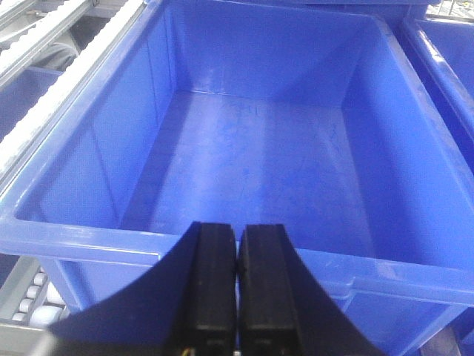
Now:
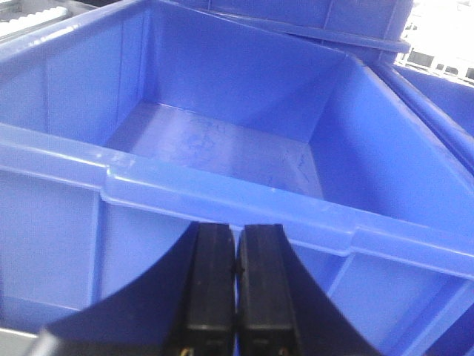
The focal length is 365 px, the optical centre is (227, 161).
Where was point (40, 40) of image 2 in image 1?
[85, 108]
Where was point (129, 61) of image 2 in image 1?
[159, 66]
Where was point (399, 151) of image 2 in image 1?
[417, 146]
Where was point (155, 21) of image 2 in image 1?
[176, 17]
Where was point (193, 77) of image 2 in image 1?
[220, 63]
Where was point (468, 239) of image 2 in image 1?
[453, 273]
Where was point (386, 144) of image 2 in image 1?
[407, 135]
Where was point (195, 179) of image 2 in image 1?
hidden
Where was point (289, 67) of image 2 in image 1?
[313, 38]
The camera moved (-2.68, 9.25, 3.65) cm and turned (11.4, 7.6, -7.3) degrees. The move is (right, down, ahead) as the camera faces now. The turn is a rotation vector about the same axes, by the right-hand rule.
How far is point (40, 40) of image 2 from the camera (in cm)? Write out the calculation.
Match in image 1: (85, 108)
Lens distortion: small
With the camera's turn undone = (85, 108) rotated by (-11.4, -7.6, 7.3) degrees = (32, 158)
Shift in y = 158 - 40 = 118 px
Pixels from centre = 158 - 161 = -3 px
Depth = (focal length * move down - pixels from centre * move ahead) / shift = (365 * 9.25 - (-3) * 3.65) / 118 = (3376.25 - (-10.95)) / 118 = 3387.2 / 118 = 28.7 cm
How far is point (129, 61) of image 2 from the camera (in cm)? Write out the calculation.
Match in image 1: (159, 66)
Lens distortion: small
With the camera's turn undone = (159, 66) rotated by (-11.4, -7.6, 7.3) degrees = (119, 128)
Shift in y = 128 - 61 = 67 px
Pixels from centre = 128 - 161 = -33 px
Depth = (focal length * move down - pixels from centre * move ahead) / shift = (365 * 9.25 - (-33) * 3.65) / 67 = (3376.25 - (-120.45)) / 67 = 3496.7 / 67 = 52.2 cm
